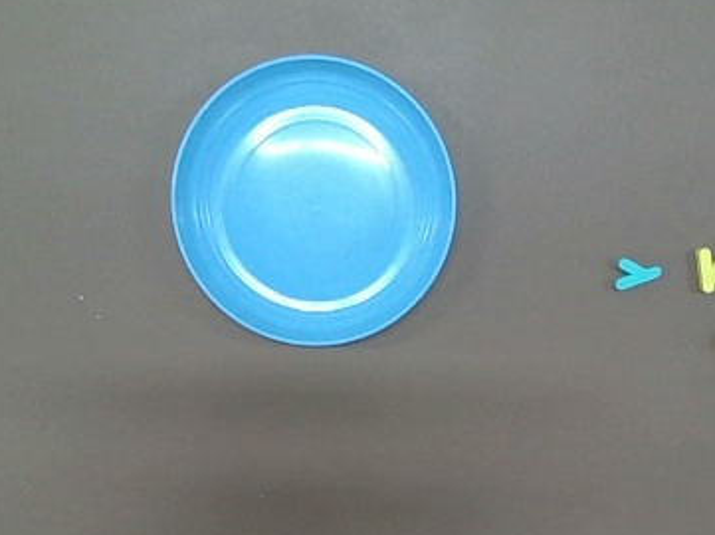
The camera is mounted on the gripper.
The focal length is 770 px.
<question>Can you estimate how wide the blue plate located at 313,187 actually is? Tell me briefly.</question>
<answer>The blue plate located at 313,187 is approximately 19.6 centimetres in width.</answer>
